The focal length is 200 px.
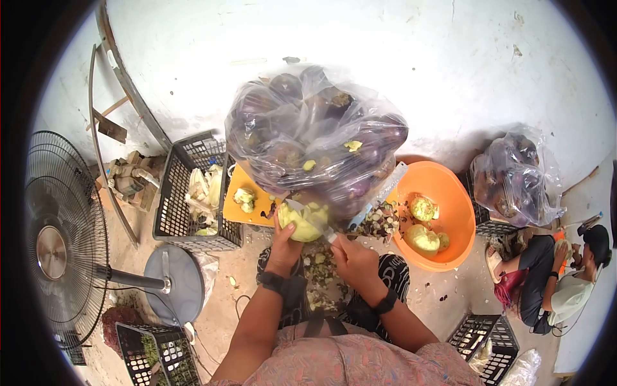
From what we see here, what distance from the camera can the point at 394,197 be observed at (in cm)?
65.9

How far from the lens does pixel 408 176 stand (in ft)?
3.099

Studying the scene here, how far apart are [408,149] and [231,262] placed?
1029 millimetres

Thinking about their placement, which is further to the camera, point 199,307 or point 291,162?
point 199,307

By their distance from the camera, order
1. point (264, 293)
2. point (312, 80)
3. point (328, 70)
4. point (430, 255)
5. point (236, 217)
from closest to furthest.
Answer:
point (264, 293) < point (328, 70) < point (312, 80) < point (236, 217) < point (430, 255)

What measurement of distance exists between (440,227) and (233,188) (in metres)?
0.992

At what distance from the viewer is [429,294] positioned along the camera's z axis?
0.803m

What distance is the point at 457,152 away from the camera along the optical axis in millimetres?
893

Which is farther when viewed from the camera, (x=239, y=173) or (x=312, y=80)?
(x=239, y=173)

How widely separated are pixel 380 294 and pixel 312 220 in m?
0.191

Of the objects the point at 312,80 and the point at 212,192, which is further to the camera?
the point at 212,192

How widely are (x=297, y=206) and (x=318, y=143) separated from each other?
14.9cm

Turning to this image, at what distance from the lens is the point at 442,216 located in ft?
3.054

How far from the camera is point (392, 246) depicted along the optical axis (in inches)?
35.58

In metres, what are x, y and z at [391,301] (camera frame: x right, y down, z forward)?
(0.123, 0.185, 0.329)

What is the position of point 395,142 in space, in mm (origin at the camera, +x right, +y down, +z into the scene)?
(166, -147, 435)

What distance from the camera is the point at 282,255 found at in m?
0.390

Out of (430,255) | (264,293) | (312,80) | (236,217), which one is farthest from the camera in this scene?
(430,255)

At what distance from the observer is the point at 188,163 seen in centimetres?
83.9

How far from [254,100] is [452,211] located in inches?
39.03

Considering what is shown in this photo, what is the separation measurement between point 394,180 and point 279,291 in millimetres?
534

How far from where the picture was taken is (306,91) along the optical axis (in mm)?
435

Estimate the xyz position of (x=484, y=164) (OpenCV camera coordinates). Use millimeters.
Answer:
(688, -173, 644)
